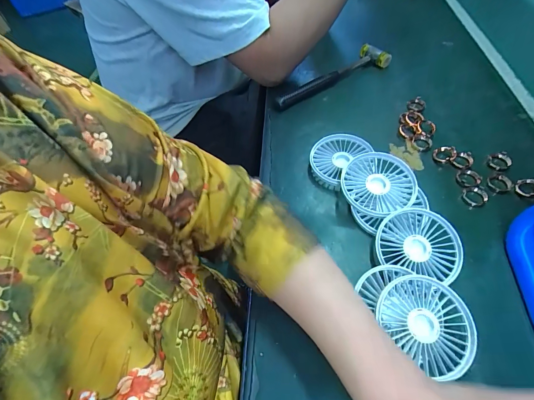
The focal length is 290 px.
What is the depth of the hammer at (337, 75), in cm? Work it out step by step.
Edges: (273, 102), (389, 53)
Real span parallel to the image plane ≈ 23.3 cm
Span in pixels = √((389 - 273)² + (102 - 53)²) = 126 px
Depth = focal length · real span / span in pixels = 290 · 23.3 / 126 = 53.6 cm
